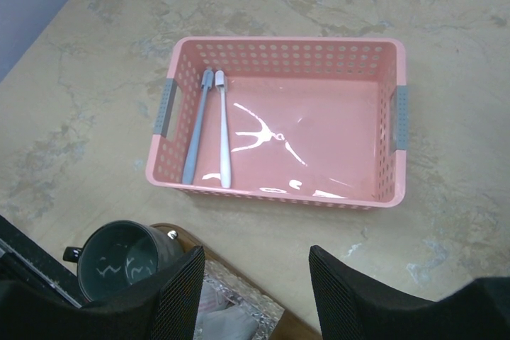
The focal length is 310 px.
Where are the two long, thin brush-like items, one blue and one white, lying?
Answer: inside the pink basket
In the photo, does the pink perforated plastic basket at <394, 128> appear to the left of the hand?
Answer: No.
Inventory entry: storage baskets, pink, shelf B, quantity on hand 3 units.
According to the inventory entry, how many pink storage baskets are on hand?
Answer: There are 3 units on hand.
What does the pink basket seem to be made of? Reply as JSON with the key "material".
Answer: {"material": "plastic"}
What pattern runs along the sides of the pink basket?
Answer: rows of small holes
